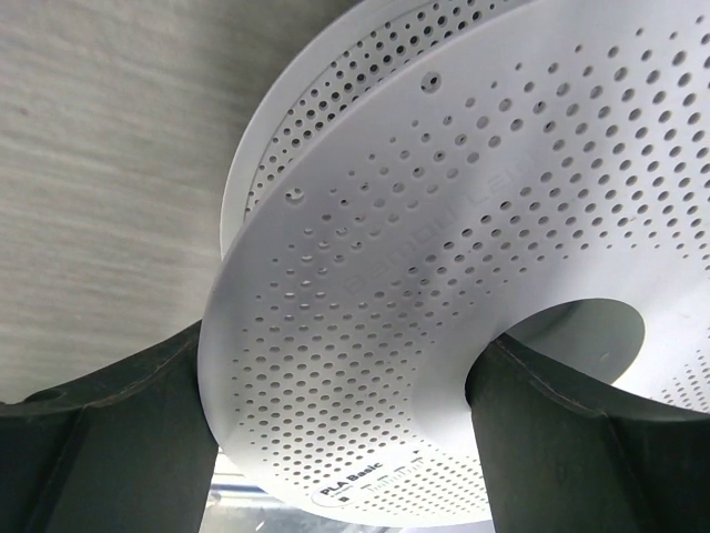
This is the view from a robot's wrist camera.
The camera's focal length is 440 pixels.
Q: Tell me whether pixel [681, 38] is closer to the camera than pixel [409, 345]. Answer yes or no.
A: Yes
Q: What's the distance from my viewpoint to pixel [139, 309]? Roughly is fine. Tell me briefly.
A: That's 206 mm.
Q: Pick the farther one: the white spool at [388, 278] or pixel [59, 89]. Tell me briefly.
A: Farther: pixel [59, 89]
Q: I'd like the distance from the camera to pixel [421, 287]. Roughly is fine. Tell me briefly.
A: Roughly 98 mm from the viewpoint.
